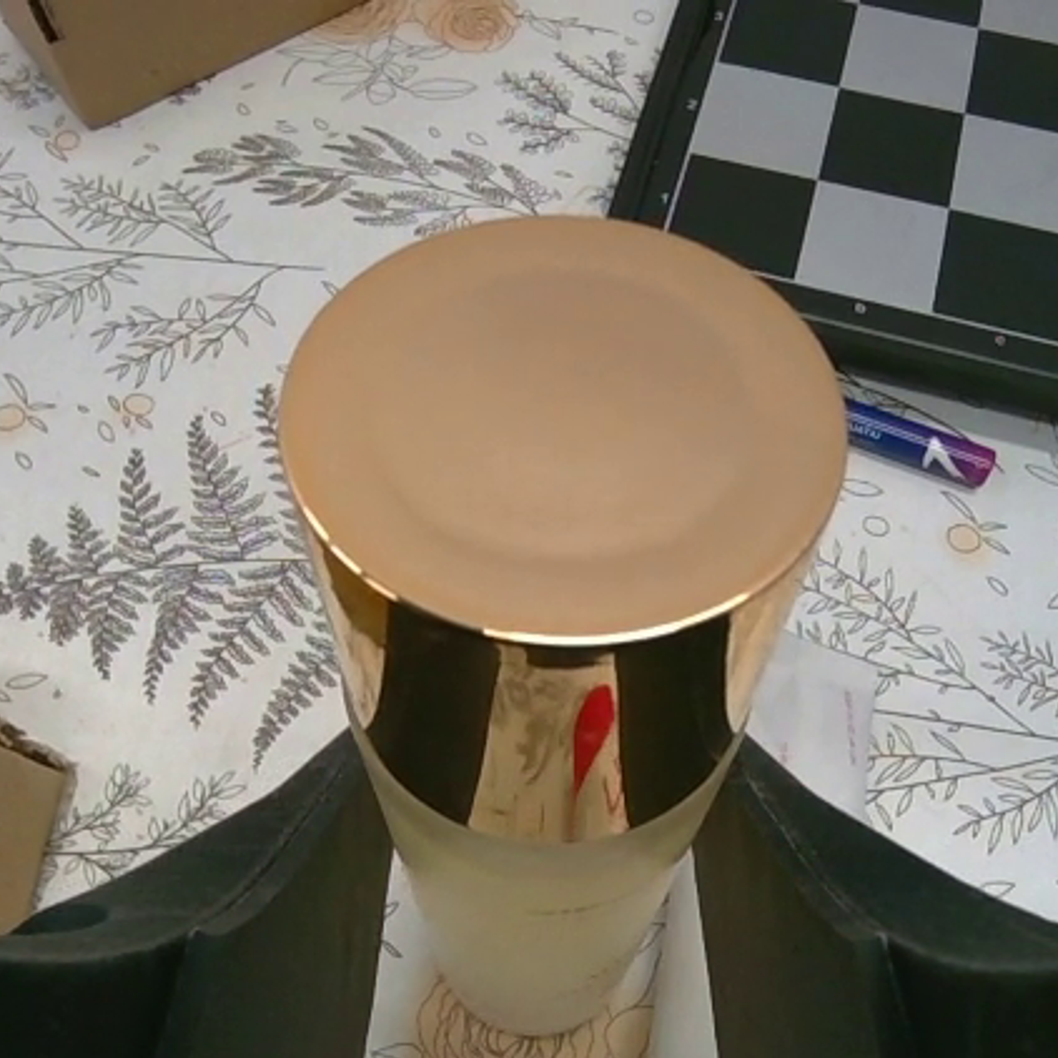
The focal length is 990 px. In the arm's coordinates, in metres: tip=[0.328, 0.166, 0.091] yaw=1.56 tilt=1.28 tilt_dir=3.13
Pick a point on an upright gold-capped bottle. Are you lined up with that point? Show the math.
Upright gold-capped bottle: at (555, 502)
Where the gripper would land if it went straight down: (545, 739)
Offset right in the picture ~ 0.001 m
Offset up in the picture ~ -0.011 m (measured parallel to the ground, though from here the point appears above the landing spot)
Picture right, in the arm's axes = (cos(yaw), sin(yaw)) = (cos(1.56), sin(1.56)) = (0.011, 1.000)
Picture up, in the arm's axes = (-sin(yaw), cos(yaw)) = (-1.000, 0.011)
Move = offset right * picture right + offset up * picture up = 0.001 * (0.011, 1.000) + (-0.011) * (-1.000, 0.011) = (0.011, 0.001) m
New position = tip + move = (0.328, 0.166) + (0.011, 0.001) = (0.339, 0.167) m
Length of the move = sqrt(0.011**2 + 0.001**2) = 0.011 m
Lined up (within 0.02 m)? 0.011 < 0.02, so yes
